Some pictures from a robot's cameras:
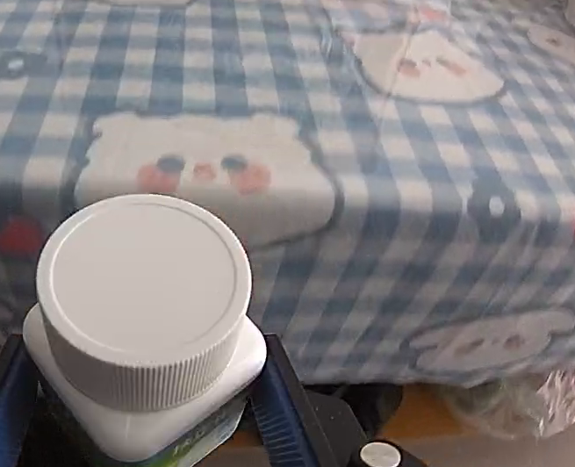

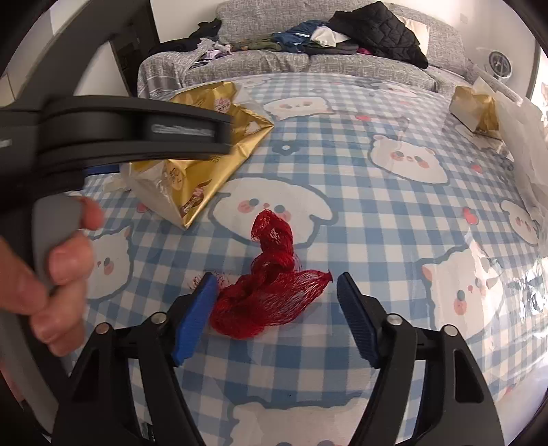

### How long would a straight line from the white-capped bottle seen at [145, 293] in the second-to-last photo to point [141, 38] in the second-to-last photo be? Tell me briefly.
My estimate is 8.5 inches.

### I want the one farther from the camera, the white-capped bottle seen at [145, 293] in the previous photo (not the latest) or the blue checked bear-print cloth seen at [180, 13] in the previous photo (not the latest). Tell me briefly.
The blue checked bear-print cloth lies farther out.

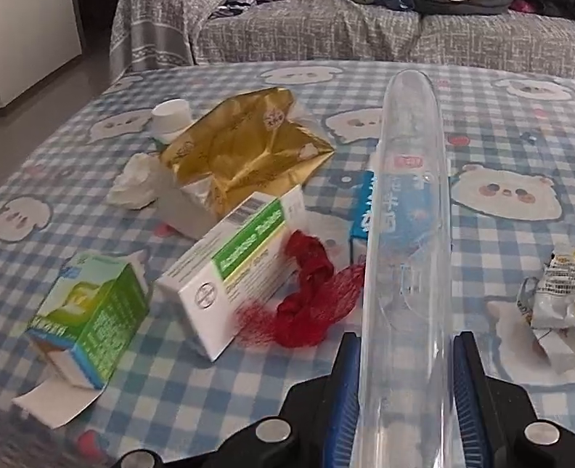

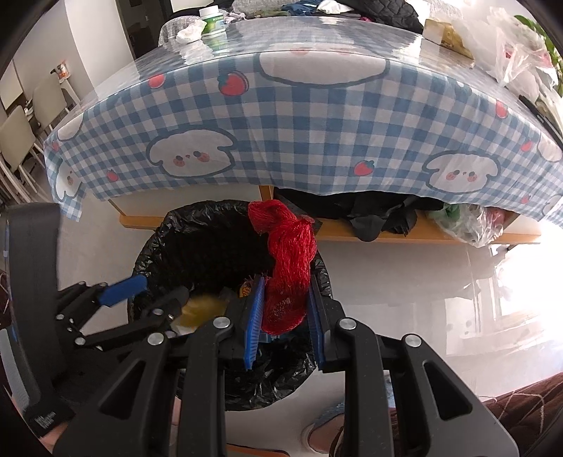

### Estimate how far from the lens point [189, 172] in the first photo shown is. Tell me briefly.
I'd estimate 8.0 inches.

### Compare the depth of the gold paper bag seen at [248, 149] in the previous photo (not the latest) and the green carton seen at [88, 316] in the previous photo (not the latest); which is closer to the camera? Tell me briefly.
Pretty sure it's the green carton.

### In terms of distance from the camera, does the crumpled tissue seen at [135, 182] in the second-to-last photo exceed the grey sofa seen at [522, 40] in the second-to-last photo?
nope

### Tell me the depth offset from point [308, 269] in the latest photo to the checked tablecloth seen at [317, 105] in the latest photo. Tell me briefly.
1.9 inches more distance.

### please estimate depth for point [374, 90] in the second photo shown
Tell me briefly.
I'd estimate 12.9 inches.

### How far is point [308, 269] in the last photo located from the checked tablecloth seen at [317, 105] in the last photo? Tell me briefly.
5.3 inches

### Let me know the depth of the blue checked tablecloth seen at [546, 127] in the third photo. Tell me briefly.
Depth: 17.2 inches.

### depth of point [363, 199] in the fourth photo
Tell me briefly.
I'd estimate 14.0 inches.

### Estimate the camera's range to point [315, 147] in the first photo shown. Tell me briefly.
Around 8.9 inches.

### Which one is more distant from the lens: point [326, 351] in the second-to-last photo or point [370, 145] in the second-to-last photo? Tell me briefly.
Point [370, 145] in the second-to-last photo, I'd say.

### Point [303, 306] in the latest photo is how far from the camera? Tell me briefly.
About 4.2 inches.

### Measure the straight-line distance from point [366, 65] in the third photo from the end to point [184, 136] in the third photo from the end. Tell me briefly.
Looks like 39.4 inches.

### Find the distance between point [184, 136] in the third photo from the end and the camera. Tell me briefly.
The depth is 3.0 inches.

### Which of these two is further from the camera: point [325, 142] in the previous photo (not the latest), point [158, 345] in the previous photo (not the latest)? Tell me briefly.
That's point [325, 142] in the previous photo (not the latest).

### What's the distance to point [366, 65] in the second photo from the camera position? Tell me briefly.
Around 27.1 inches.

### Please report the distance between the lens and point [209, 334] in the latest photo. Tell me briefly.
Around 2.6 inches.

